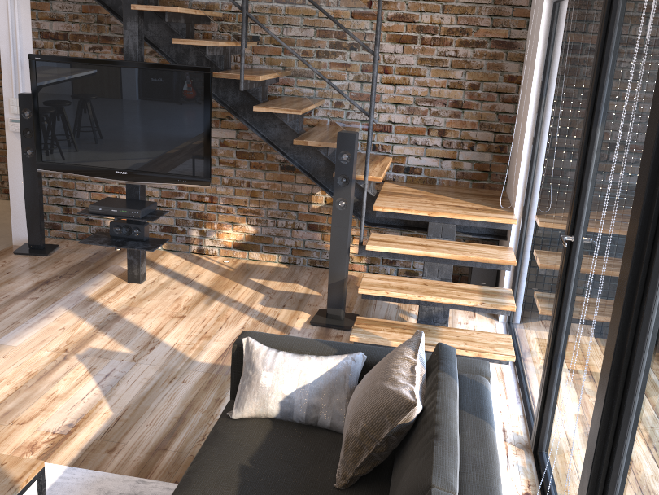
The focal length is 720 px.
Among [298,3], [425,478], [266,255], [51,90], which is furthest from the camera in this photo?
[266,255]

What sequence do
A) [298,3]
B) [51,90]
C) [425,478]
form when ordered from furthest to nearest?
[51,90]
[298,3]
[425,478]

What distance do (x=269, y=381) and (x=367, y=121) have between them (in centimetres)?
215

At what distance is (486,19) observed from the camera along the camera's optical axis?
4962 millimetres

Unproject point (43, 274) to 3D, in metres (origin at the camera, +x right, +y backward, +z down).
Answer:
(-2.03, -5.08, 0.19)

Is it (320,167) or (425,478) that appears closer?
(425,478)

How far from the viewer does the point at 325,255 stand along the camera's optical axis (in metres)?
5.60

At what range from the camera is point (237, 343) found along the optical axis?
9.16 feet

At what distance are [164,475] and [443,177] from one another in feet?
10.4

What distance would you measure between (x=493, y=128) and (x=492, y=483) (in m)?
3.56

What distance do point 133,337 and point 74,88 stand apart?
5.43ft

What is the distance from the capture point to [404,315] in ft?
15.7

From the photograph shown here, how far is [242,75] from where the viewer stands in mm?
4313

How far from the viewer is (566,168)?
328 centimetres

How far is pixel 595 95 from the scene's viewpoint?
2.81m

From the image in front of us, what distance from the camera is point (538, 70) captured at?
14.2ft

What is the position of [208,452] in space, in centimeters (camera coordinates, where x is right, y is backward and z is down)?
(-41, -244, 70)

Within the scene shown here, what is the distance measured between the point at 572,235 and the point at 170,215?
3579 mm

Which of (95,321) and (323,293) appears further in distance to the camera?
(323,293)

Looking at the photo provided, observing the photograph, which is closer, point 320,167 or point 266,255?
point 320,167

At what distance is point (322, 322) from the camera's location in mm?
4518

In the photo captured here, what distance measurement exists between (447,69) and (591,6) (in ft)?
6.57

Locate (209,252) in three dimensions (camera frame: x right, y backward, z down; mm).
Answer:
(-960, -5756, 43)
